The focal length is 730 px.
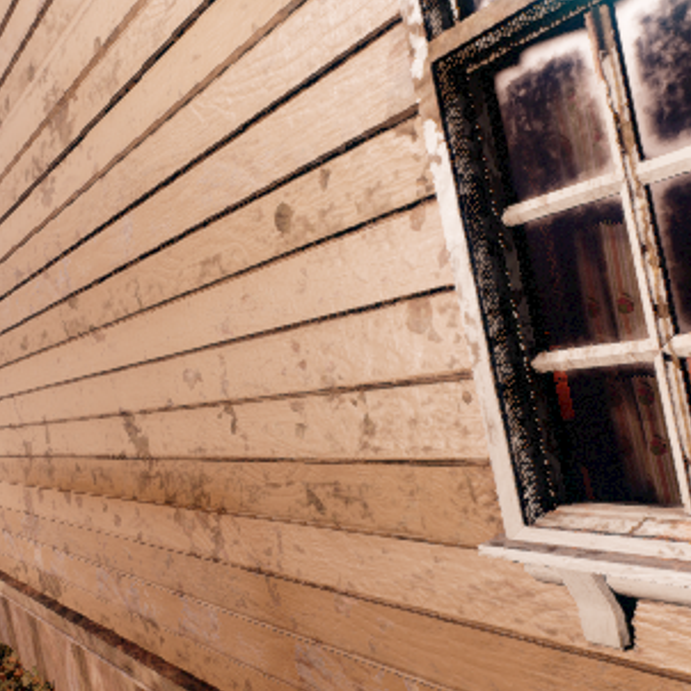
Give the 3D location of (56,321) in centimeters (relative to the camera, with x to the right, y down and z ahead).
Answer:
(-160, -14, 383)

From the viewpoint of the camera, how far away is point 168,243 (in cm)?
278

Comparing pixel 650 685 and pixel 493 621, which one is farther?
pixel 493 621

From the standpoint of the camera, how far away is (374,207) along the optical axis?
1962 millimetres

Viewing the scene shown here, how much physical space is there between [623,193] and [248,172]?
1157 mm

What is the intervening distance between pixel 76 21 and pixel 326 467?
2.20 meters

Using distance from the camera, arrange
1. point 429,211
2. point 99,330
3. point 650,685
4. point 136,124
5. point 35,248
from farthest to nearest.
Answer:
point 35,248 > point 99,330 > point 136,124 > point 429,211 > point 650,685

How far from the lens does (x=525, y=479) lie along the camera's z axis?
176cm

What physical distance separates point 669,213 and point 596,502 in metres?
13.1

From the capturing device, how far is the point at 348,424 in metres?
2.18

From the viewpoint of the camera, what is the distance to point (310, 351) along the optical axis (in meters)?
2.26

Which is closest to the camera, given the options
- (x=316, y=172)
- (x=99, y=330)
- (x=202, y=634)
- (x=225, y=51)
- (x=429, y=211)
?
(x=429, y=211)

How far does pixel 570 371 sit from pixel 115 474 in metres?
2.46

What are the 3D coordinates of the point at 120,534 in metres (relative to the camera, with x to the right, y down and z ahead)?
(-1.17, 0.98, 3.61)

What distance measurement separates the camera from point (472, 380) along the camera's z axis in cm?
185

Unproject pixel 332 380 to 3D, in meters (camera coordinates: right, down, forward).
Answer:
(-0.05, 0.11, 2.19)

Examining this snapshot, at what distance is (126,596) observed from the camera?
3705mm

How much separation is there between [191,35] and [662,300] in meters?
1.72

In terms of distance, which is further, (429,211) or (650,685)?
(429,211)

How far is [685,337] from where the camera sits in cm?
153

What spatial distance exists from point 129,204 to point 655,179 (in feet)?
6.72

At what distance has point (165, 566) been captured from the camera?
328 centimetres

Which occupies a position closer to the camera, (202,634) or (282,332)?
(282,332)
